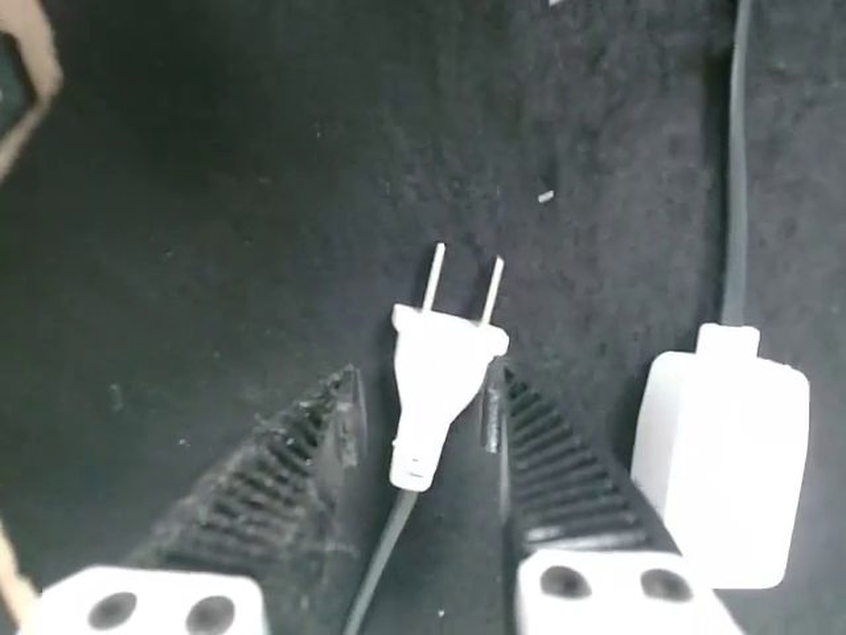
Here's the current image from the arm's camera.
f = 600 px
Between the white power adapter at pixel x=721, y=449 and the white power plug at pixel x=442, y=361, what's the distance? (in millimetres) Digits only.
61

